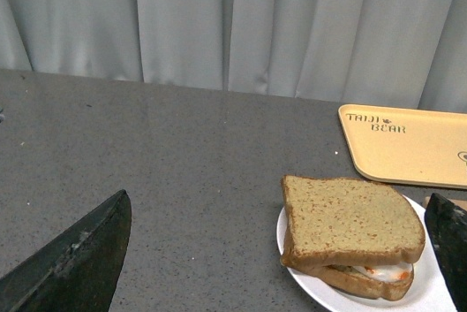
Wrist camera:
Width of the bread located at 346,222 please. 13.5 cm.
